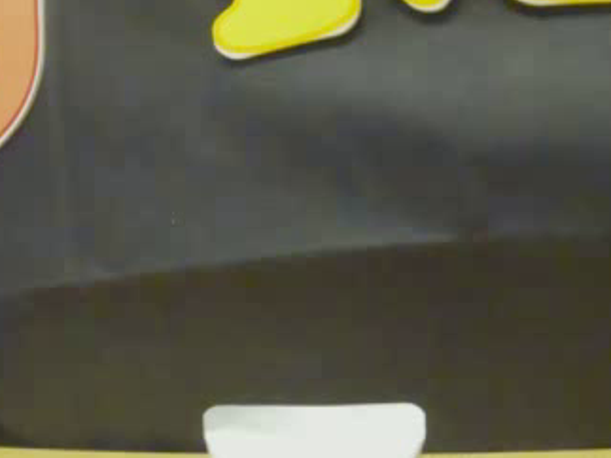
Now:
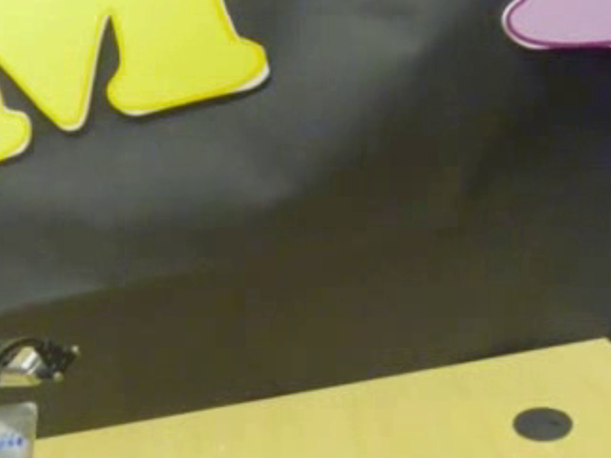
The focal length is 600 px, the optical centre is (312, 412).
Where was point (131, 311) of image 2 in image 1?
[486, 286]
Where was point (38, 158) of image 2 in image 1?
[370, 44]
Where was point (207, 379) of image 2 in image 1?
[568, 405]
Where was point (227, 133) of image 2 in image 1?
out of view
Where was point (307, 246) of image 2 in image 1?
out of view
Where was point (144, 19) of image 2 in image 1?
out of view
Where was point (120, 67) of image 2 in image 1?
out of view
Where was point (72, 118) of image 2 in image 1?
out of view
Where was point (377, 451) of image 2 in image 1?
out of view
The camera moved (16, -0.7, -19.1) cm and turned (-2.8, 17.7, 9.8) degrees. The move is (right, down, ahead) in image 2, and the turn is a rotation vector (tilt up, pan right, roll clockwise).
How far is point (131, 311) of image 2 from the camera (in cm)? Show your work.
In image 1: (486, 286)
Lens distortion: too large to triangulate
Estimated depth ≈ 58.3 cm
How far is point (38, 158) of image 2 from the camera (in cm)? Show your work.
In image 1: (370, 44)
Lens distortion: too large to triangulate
Estimated depth ≈ 49.6 cm
